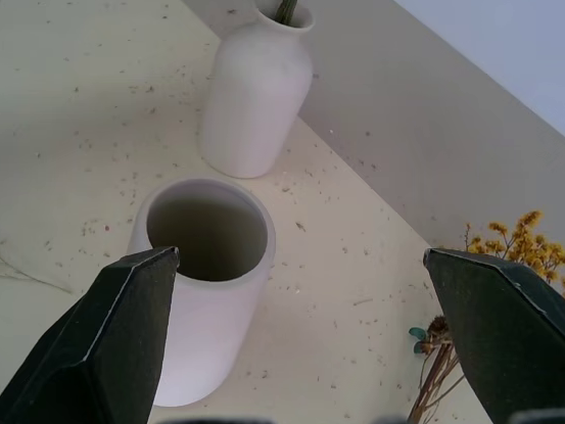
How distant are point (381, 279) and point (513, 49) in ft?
1.619

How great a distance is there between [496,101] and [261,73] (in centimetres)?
52.2

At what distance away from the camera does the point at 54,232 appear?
0.279 meters

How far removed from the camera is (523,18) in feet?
2.003

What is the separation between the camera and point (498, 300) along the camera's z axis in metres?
0.076

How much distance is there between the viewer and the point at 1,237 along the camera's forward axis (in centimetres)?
26.4

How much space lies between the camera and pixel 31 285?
0.253m

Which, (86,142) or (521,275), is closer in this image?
(521,275)

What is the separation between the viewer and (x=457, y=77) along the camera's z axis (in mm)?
668

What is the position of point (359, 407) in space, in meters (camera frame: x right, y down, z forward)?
(0.054, 0.138, 0.284)

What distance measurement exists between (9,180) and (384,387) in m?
0.317

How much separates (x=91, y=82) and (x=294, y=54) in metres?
0.208

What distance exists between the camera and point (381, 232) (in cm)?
39.7

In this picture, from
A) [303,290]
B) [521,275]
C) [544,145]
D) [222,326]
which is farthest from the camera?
[544,145]

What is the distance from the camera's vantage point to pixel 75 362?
5.7cm

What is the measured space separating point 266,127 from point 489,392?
10.60 inches

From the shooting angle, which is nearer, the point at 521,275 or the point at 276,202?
the point at 521,275

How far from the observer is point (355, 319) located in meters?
0.326

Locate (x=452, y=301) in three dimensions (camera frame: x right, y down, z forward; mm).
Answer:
(39, 21, 94)

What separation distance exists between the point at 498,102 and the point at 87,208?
635 millimetres

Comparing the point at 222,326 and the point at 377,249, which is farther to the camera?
the point at 377,249

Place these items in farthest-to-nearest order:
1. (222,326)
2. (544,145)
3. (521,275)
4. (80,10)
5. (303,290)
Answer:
(544,145), (80,10), (303,290), (222,326), (521,275)

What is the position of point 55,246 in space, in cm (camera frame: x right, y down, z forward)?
(-15.7, 2.4, 27.4)
